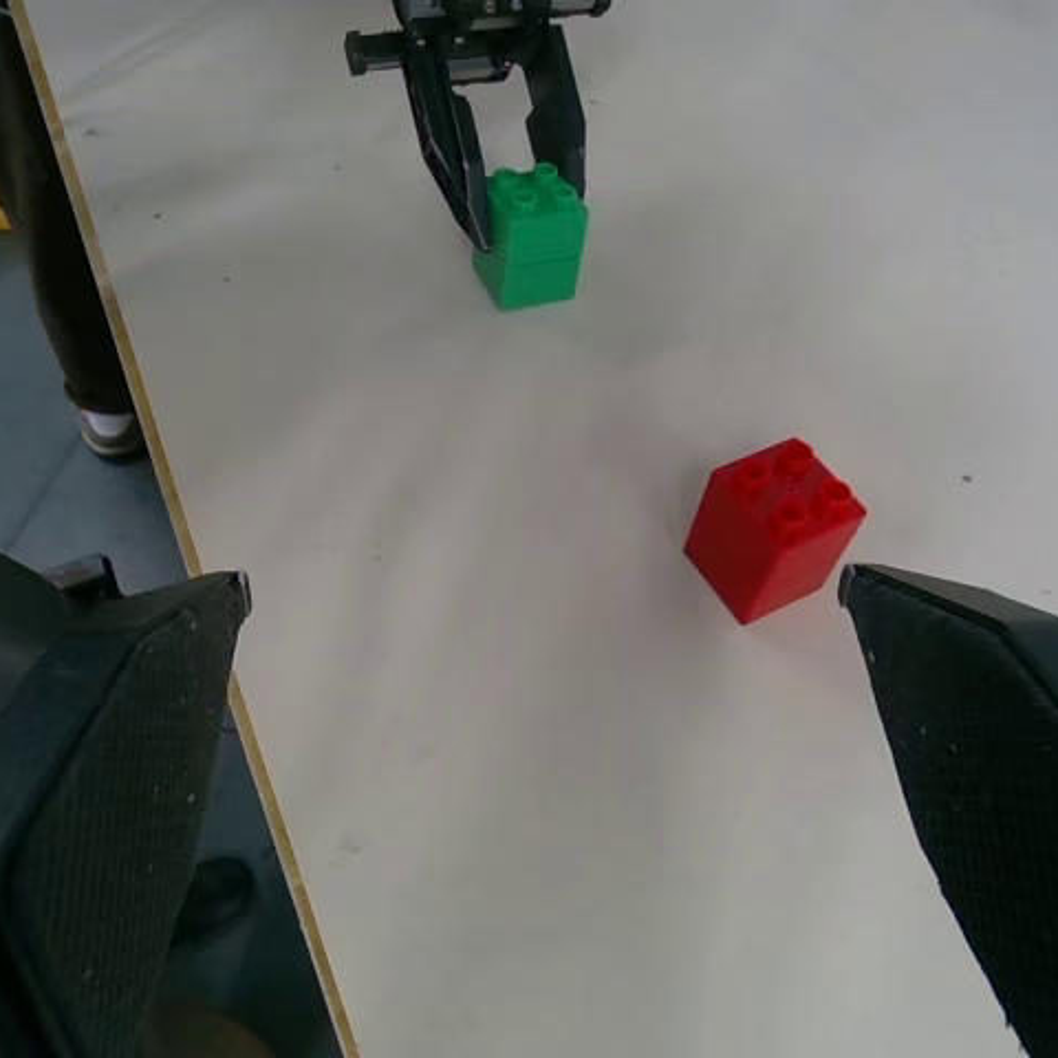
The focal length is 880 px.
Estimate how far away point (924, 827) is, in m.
0.085
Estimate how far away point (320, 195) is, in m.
0.372
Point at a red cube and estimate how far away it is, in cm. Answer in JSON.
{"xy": [774, 523], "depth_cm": 22.1}
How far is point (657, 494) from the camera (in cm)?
27.5
